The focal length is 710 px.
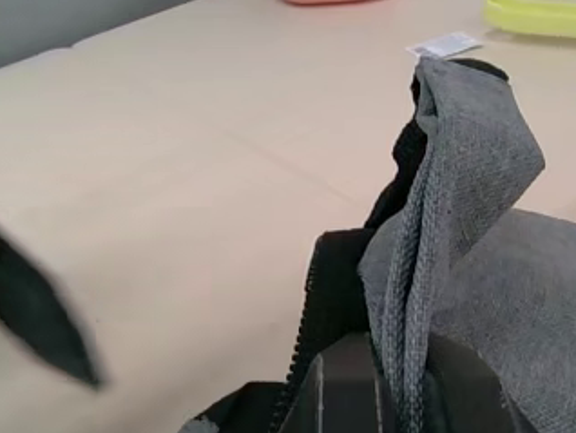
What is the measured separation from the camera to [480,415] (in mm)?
69

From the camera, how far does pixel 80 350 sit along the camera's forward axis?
203 mm

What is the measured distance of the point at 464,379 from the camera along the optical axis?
75mm

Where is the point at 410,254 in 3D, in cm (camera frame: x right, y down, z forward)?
(1.6, 0.5, 9.2)

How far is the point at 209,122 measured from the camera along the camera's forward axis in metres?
0.547

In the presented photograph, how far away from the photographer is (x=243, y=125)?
0.536 meters

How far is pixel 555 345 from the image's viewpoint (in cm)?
11.9

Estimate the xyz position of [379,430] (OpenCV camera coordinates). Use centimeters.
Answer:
(0.9, 2.1, 6.7)

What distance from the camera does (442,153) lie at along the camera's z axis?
0.330 ft

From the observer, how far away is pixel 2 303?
221 millimetres

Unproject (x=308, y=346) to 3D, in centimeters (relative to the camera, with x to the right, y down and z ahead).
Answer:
(0.3, 1.8, 9.5)

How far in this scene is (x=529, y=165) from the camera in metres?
0.111

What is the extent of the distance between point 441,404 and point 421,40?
1.914 feet

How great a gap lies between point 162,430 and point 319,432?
249mm
